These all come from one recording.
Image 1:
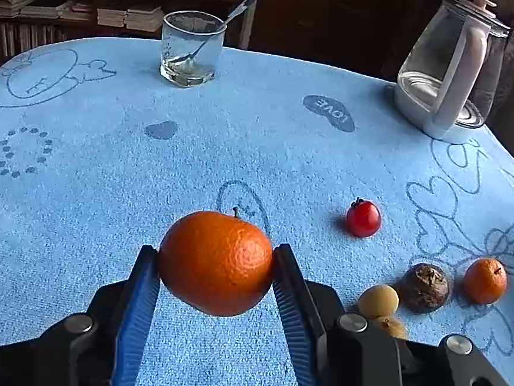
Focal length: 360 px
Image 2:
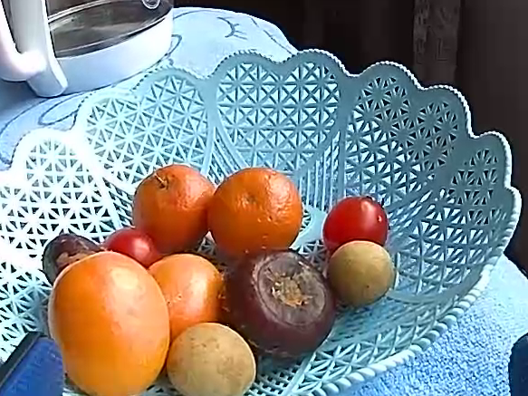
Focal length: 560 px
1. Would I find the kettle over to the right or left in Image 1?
right
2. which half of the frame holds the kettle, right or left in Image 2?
left
